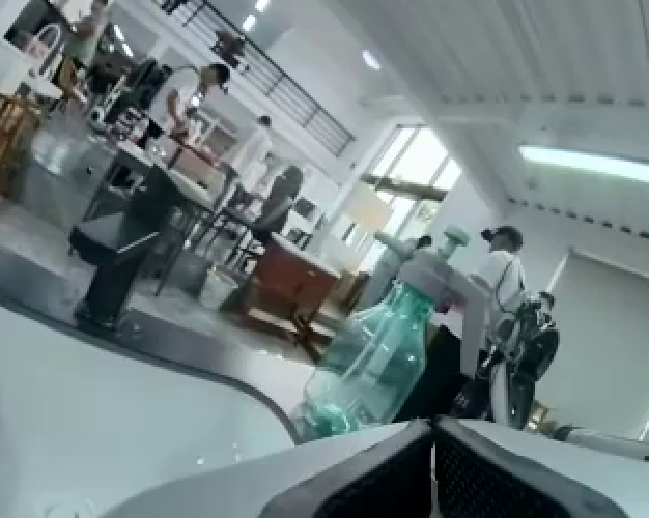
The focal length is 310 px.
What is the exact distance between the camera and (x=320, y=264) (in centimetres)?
268.9

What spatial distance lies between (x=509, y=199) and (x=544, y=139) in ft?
5.418

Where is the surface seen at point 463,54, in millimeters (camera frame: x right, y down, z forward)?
(1072, -1770, 2204)

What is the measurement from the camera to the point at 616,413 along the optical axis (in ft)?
6.981

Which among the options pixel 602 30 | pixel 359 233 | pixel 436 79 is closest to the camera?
pixel 602 30

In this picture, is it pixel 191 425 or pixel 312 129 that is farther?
pixel 312 129

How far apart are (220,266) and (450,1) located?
2.785 meters

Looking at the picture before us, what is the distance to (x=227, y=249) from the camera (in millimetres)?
3339

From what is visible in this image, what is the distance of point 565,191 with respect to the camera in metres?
2.837

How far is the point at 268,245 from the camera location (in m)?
2.738

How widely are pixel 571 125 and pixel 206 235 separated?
3426mm

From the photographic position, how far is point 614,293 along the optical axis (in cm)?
257.6

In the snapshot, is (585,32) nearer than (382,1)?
Yes

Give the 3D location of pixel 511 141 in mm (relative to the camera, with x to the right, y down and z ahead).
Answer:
(1907, -1287, 2799)

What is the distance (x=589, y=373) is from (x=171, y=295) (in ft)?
13.638

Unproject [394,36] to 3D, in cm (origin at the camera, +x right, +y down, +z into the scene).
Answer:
(53.2, -206.9, 250.8)

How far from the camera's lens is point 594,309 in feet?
8.932

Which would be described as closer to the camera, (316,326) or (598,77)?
(598,77)

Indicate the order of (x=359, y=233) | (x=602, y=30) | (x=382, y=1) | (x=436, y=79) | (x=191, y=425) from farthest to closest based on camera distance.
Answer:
(x=359, y=233) → (x=436, y=79) → (x=382, y=1) → (x=602, y=30) → (x=191, y=425)

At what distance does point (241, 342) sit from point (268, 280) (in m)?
0.541

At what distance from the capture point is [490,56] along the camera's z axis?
2015 millimetres

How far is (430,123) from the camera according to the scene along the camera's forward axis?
10.229 ft

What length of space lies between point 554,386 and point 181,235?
404.1 centimetres
